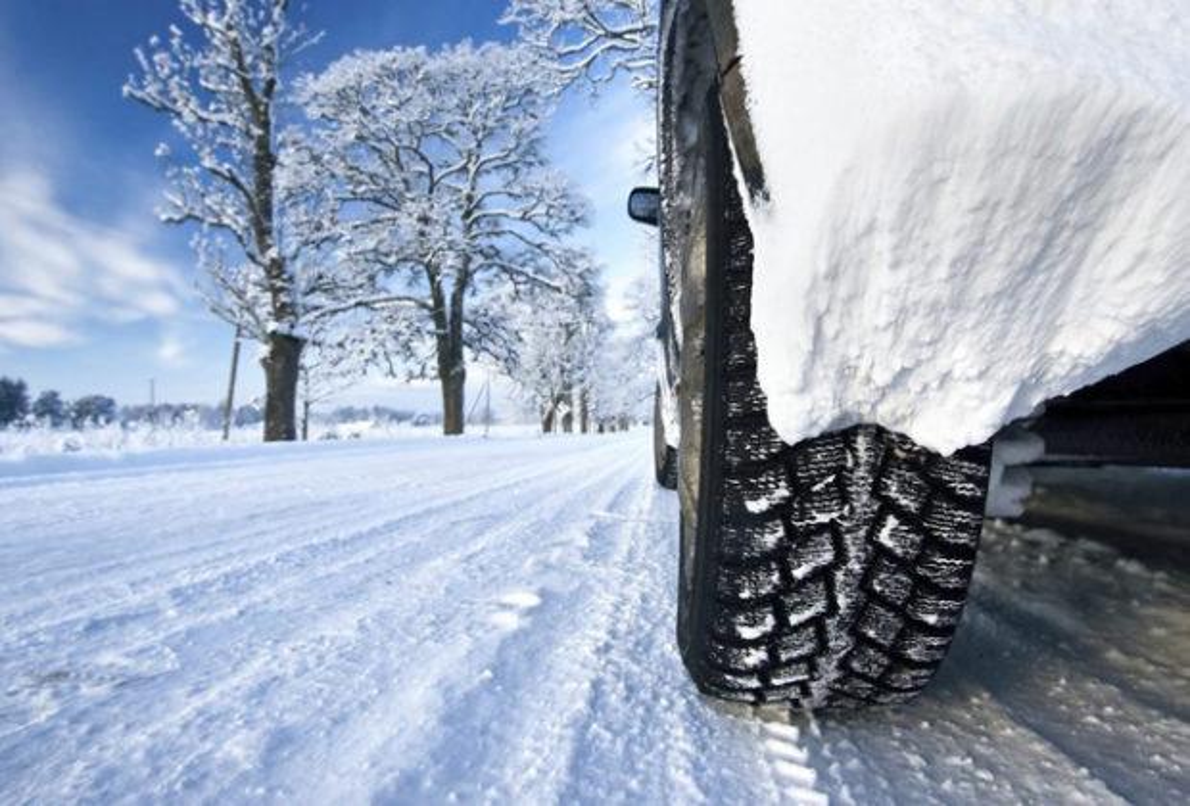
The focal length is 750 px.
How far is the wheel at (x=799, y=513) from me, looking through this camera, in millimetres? 593mm
